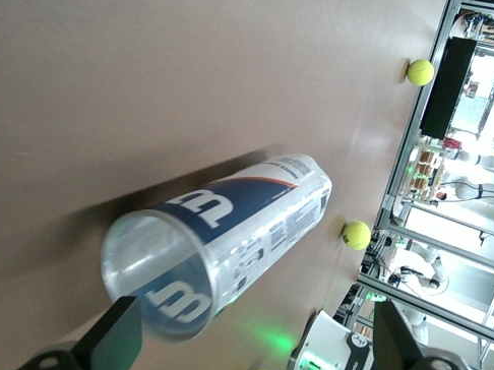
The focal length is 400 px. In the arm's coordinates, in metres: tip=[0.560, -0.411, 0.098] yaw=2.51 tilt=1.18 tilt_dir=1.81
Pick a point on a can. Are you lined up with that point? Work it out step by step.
Can: at (188, 254)
Going straight down, the gripper lands at: (81, 232)
Gap right in the picture ≈ 0.027 m
Gap up in the picture ≈ -0.023 m
Picture right, in the arm's axes = (cos(yaw), sin(yaw)) = (cos(2.51), sin(2.51)) = (-0.807, 0.590)
Picture up, in the arm's axes = (-sin(yaw), cos(yaw)) = (-0.590, -0.807)
Move = gap right × picture right + gap up × picture up = 0.027 × (-0.807, 0.590) + (-0.023) × (-0.590, -0.807) = (-0.008, 0.034) m
New position = tip + move = (0.560, -0.411) + (-0.008, 0.034) = (0.552, -0.377) m
Length of the move = √((-0.008)² + 0.034²) = 0.035 m
Lined up (within 0.02 m)? 0.035 ≥ 0.02, so no
